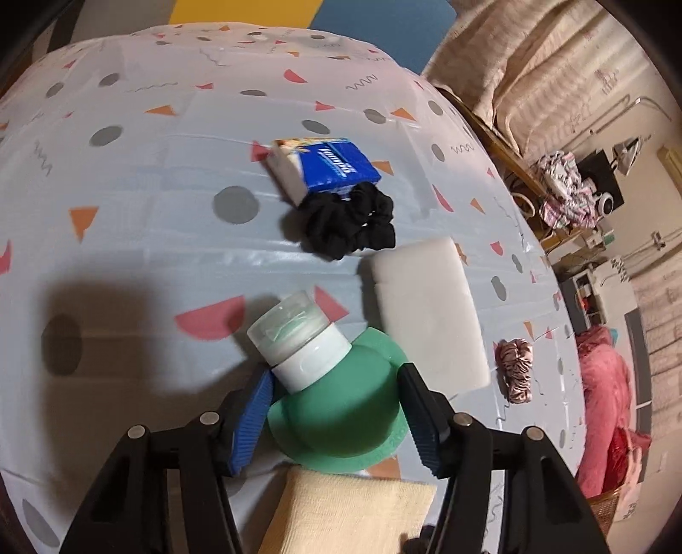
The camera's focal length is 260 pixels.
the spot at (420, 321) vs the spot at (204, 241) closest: the spot at (204, 241)
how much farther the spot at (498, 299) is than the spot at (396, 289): 9.0 cm
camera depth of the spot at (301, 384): 10.0 cm
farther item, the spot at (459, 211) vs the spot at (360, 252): the spot at (459, 211)
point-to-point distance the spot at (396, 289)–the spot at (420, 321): 2.6 cm
